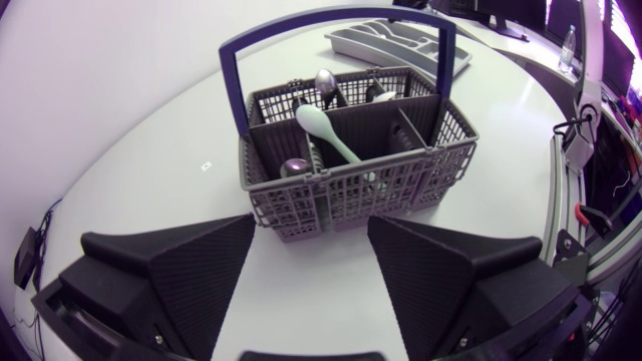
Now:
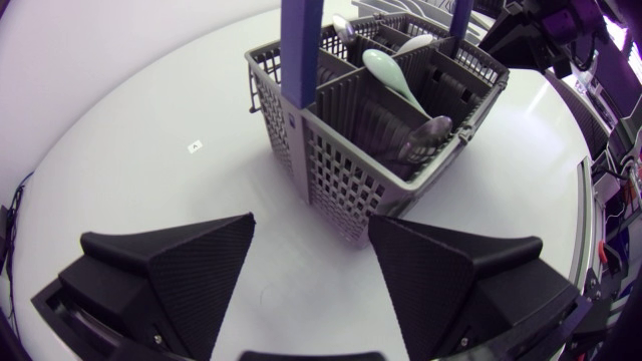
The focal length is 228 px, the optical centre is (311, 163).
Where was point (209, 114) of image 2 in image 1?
[215, 143]
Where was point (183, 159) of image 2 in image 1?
[198, 176]
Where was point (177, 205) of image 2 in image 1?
[195, 206]
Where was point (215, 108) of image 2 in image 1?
[219, 138]
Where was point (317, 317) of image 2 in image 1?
[290, 271]
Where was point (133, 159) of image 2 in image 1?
[160, 179]
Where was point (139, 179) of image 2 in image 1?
[166, 193]
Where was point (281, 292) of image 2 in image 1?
[265, 254]
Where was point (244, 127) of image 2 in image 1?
hidden
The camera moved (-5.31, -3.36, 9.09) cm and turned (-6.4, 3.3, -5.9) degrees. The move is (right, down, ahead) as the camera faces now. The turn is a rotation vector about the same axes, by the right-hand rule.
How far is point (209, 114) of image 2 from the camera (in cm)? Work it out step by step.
Match in image 1: (215, 143)
Lens distortion: too large to triangulate
Depth by eye ~ 28.8 cm
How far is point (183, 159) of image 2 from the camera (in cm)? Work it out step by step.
Match in image 1: (198, 176)
Lens distortion: too large to triangulate
Depth by eye ~ 24.4 cm
